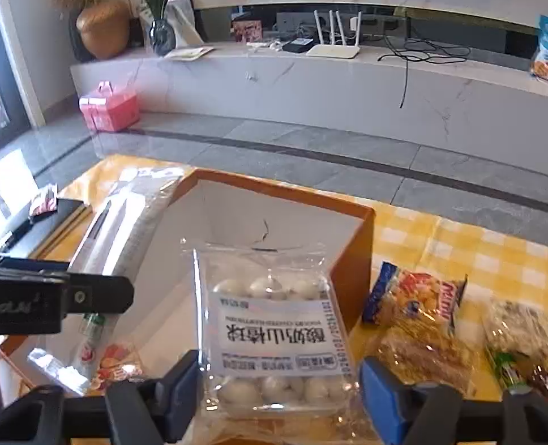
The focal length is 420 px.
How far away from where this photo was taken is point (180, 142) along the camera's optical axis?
172.1 cm

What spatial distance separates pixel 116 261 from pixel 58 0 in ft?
7.718

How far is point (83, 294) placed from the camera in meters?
0.160

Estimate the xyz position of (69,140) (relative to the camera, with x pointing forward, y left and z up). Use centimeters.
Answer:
(199.7, 105.5, 44.5)

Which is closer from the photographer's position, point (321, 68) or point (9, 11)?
point (321, 68)

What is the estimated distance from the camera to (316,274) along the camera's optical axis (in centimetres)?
15.4

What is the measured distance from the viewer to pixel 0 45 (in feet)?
6.494

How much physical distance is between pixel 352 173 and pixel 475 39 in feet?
2.387

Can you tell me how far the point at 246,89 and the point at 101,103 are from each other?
719 mm

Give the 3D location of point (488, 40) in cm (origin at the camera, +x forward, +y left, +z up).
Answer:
(133.2, -78.4, 69.8)

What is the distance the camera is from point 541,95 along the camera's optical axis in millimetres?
1128

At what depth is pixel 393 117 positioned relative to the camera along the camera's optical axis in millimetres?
1461

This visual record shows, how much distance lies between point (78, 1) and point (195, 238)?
7.058 ft

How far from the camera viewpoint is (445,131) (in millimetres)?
1390

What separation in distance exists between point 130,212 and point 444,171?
50.93 inches

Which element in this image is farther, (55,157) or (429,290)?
(55,157)

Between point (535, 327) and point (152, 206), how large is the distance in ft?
1.110

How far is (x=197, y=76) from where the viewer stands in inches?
70.56

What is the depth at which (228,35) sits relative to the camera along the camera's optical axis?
1.890 meters

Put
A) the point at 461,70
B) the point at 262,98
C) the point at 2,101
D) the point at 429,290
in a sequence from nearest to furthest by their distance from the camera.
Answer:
1. the point at 429,290
2. the point at 461,70
3. the point at 262,98
4. the point at 2,101

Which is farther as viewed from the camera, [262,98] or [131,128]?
[131,128]

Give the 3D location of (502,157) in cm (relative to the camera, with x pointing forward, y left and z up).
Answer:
(131.9, -79.4, 24.4)

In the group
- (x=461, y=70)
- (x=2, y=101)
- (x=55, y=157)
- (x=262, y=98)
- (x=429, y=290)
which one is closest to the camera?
(x=429, y=290)
